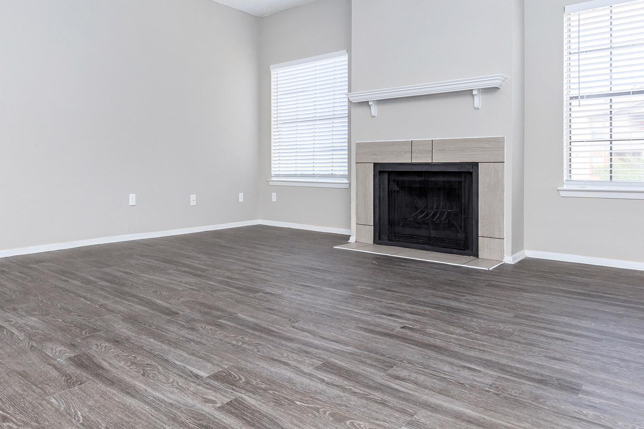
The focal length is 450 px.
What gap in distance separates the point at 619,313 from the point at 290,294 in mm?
1758

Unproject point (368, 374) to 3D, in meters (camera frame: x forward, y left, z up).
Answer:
(1.72, -0.16, -0.58)

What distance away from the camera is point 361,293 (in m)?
2.80

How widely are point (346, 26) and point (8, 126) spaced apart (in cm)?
358

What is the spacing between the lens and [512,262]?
12.6 ft

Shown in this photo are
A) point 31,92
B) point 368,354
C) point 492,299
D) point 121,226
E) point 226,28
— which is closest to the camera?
point 368,354

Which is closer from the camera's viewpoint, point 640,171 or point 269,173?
point 640,171

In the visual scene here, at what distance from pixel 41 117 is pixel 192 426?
3491 mm

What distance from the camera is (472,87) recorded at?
3.82 meters

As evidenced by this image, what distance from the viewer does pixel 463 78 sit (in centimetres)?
392

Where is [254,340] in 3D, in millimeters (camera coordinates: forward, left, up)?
(1998, 303, -545)

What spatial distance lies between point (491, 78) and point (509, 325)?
2.19 m

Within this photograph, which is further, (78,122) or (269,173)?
(269,173)

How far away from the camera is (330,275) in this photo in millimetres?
3228

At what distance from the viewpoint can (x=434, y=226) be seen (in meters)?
4.21

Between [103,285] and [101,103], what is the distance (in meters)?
2.18

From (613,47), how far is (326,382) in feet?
11.7

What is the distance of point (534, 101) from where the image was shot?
3967mm

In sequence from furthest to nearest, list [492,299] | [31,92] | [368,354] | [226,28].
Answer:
1. [226,28]
2. [31,92]
3. [492,299]
4. [368,354]

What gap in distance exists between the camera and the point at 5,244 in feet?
11.6

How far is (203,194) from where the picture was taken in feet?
17.4

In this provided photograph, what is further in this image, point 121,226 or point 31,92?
point 121,226

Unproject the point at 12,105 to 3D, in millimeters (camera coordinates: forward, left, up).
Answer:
(3510, 2596, 916)
